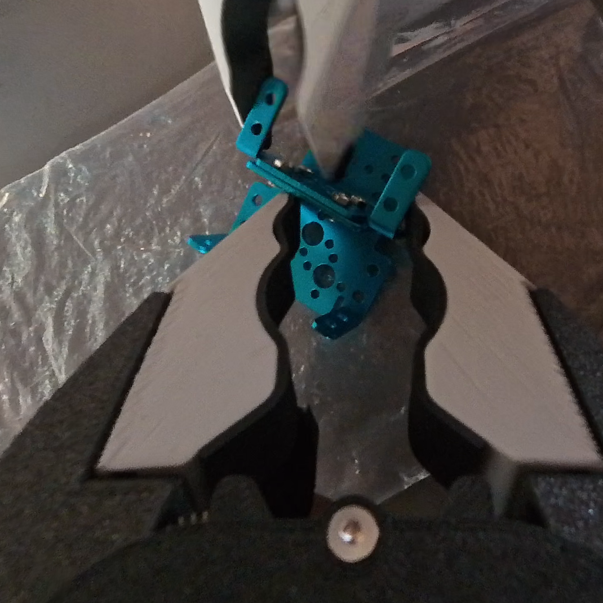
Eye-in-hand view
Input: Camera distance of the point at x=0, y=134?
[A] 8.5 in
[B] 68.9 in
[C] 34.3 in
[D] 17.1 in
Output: [A] 8.5 in
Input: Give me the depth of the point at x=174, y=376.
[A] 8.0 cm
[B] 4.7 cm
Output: [A] 8.0 cm
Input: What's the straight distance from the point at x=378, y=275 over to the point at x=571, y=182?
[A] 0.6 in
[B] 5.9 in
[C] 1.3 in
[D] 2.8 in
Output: [D] 2.8 in
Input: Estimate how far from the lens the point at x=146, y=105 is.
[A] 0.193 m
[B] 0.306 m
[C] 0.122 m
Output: [A] 0.193 m
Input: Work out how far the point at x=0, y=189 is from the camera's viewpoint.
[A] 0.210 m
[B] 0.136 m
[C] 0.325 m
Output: [A] 0.210 m
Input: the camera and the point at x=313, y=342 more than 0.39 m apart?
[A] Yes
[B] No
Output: [B] No
